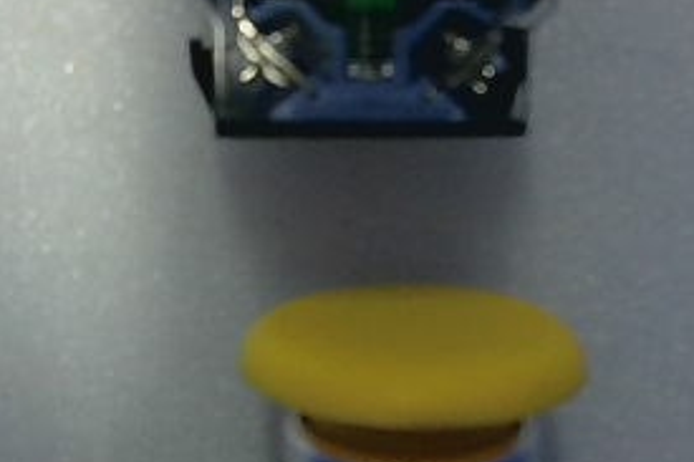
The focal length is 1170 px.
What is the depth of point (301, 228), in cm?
15.0
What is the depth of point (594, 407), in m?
0.156
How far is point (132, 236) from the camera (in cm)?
14.9
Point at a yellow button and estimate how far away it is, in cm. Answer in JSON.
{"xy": [369, 357], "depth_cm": 13.0}
